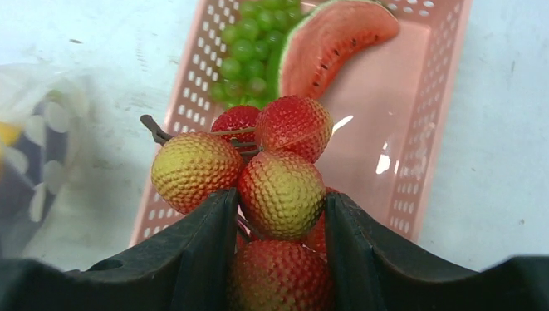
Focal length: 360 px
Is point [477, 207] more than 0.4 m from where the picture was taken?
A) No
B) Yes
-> A
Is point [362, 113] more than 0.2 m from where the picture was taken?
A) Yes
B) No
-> A
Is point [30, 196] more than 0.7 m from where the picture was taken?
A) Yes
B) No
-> B
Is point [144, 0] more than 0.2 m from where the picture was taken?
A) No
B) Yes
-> B
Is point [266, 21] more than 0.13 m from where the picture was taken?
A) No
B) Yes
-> B
